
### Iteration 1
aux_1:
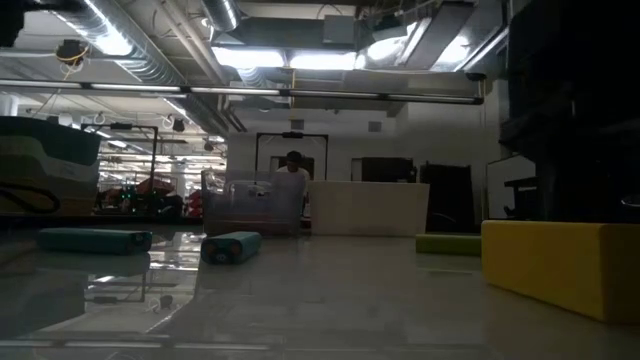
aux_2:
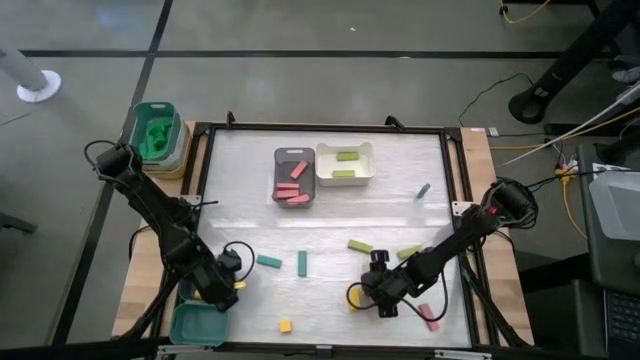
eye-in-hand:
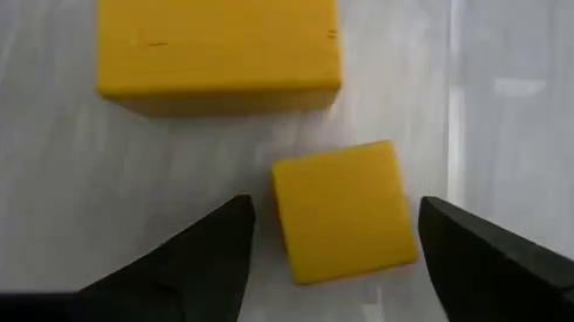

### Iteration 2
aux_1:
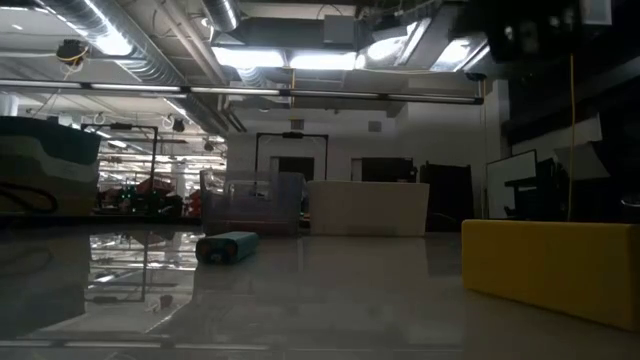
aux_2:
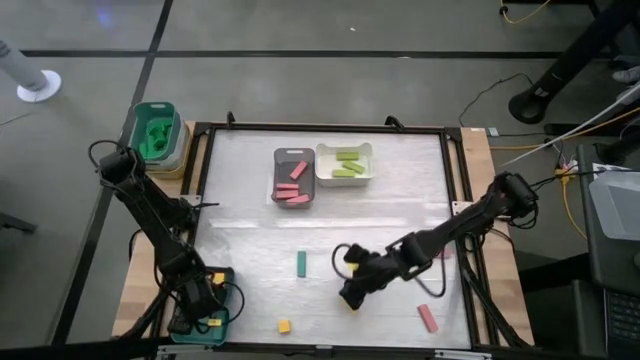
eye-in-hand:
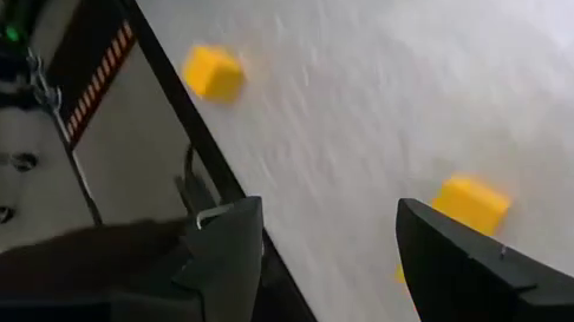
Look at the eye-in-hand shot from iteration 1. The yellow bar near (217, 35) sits 8.9 cm from the camera.
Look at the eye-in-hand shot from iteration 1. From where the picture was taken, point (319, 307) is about 11.9 cm away.
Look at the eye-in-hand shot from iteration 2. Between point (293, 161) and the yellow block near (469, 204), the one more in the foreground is the yellow block near (469, 204).
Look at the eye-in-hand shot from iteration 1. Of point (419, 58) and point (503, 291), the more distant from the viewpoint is point (419, 58).
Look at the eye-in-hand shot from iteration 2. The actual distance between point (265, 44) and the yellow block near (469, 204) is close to 18.6 cm.
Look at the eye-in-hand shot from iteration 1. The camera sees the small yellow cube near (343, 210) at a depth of 8.3 cm.
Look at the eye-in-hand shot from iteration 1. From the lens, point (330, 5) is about 8.9 cm away.
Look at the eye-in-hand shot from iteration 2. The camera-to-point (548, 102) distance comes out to 18.4 cm.
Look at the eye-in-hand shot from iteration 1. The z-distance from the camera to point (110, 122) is 12.4 cm.
